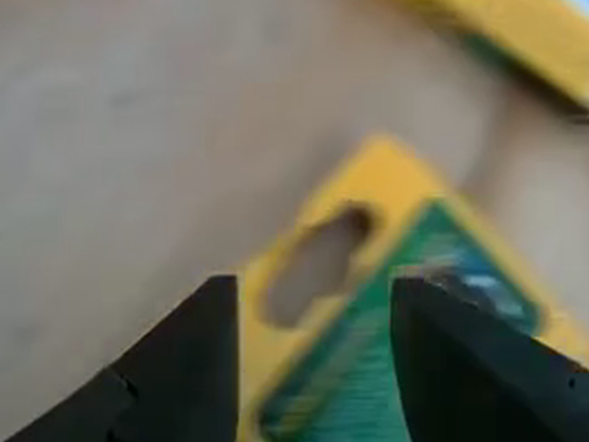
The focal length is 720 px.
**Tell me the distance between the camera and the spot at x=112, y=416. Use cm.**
Around 6.5 centimeters

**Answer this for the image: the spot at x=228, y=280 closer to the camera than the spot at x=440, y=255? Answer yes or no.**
Yes

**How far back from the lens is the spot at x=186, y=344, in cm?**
Around 8.1 centimeters

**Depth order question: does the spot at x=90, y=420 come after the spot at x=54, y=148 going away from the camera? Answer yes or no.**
No

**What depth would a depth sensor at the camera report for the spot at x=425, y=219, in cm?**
Around 13.7 centimeters

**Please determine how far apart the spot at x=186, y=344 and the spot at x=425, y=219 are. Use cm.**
Around 6.8 centimeters

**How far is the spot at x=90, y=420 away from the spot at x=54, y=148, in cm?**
Around 6.8 centimeters

